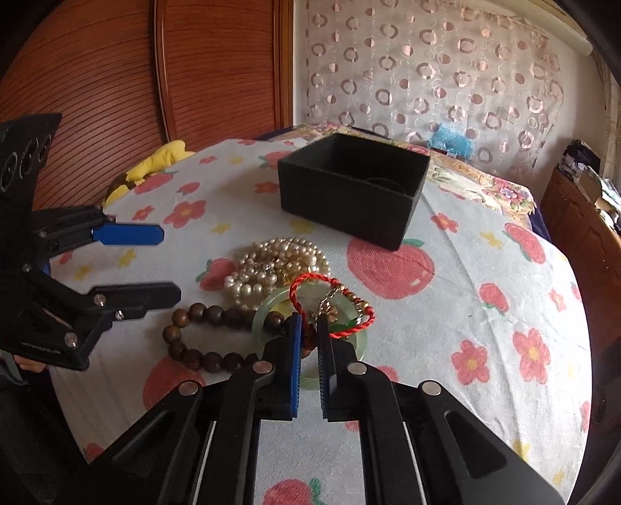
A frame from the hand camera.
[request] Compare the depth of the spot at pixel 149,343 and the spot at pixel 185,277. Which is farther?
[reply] spot at pixel 185,277
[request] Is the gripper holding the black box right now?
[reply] No, the black box is sitting on the table beyond the gripper.
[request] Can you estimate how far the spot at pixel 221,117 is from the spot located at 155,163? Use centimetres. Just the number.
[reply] 53.9
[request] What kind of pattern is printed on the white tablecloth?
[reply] strawberries and flowers
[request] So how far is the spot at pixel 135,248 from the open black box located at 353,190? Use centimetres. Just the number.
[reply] 23.1
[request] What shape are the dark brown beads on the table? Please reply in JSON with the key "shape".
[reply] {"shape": "round"}
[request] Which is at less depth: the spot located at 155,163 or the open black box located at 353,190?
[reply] open black box
